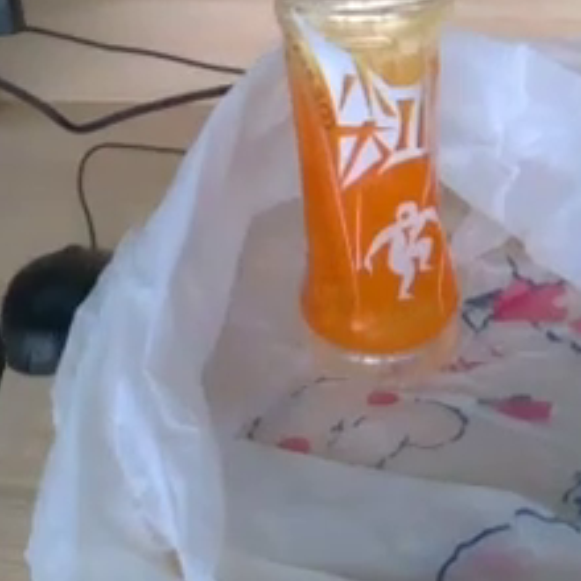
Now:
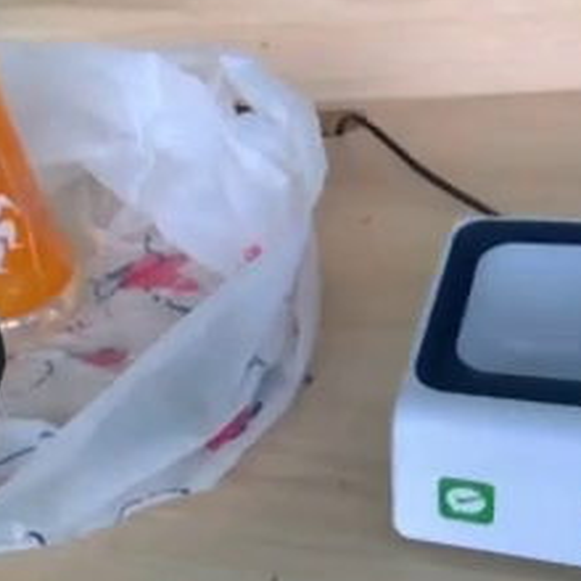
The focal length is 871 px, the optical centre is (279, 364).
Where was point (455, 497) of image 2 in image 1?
out of view
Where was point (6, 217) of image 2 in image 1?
[427, 234]
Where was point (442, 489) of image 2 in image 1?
out of view
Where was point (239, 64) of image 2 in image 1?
out of view
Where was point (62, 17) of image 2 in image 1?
out of view
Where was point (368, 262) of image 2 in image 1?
out of view
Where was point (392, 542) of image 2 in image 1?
out of view
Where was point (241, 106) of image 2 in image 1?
out of view
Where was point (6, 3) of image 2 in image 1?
out of view
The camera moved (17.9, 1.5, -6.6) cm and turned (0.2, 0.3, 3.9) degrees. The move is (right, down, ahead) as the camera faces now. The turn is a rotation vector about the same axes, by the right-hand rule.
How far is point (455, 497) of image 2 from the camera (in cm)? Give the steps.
In image 1: out of view, so can't triangulate
Depth ~ 28.2 cm
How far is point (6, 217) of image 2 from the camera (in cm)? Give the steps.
In image 1: (427, 234)
Lens distortion: small
Corrected for the turn = (427, 234) rotated by (-0.2, -0.3, -3.9) degrees = (413, 228)
Shift in x = 413 - 6 = 407 px
Pixels from centre = 413 - 279 = 134 px
Depth = (focal length * move right - pixels from centre * move ahead) / shift = (871 * 17.9 - 134 * (-6.6)) / 407 = (15590.9 - (-884.4)) / 407 = 16475.3 / 407 = 40.5 cm
